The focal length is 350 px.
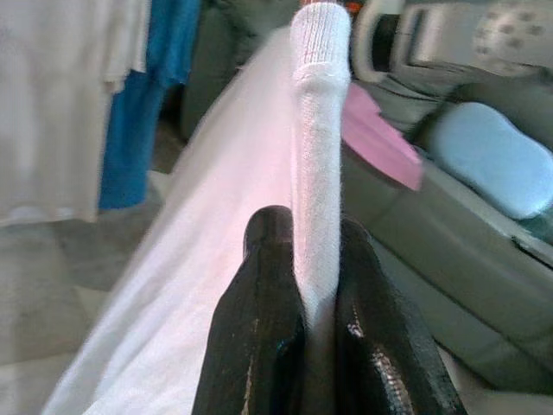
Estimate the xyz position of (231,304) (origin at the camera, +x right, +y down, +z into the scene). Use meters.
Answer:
(-0.008, 0.018, 0.062)

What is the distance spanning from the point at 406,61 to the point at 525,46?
8.7 cm

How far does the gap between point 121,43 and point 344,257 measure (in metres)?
0.658

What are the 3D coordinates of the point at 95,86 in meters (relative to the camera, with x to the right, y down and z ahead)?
(-0.329, -0.215, 0.621)

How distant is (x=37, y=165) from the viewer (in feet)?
2.248

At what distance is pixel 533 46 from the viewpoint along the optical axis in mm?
245

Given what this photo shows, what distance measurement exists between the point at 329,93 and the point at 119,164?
84.9 cm

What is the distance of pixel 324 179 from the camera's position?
0.211 ft

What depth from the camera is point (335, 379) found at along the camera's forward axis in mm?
62

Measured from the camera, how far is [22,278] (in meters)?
0.767

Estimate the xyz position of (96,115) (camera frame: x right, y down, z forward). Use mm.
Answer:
(-348, -174, 659)

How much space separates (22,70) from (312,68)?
2.209 ft

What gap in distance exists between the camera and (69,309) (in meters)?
0.773

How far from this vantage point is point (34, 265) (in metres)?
0.786

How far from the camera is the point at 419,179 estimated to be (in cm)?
98.7

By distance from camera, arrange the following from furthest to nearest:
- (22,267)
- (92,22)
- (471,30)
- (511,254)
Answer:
(511,254)
(22,267)
(92,22)
(471,30)

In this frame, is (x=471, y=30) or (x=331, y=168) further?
(x=471, y=30)

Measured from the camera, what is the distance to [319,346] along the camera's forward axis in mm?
62

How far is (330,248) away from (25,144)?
75.3 cm

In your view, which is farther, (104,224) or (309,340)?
(104,224)

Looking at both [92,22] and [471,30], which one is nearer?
[471,30]

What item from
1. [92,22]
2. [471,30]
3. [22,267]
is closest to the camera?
[471,30]

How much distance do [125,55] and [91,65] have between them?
0.060m
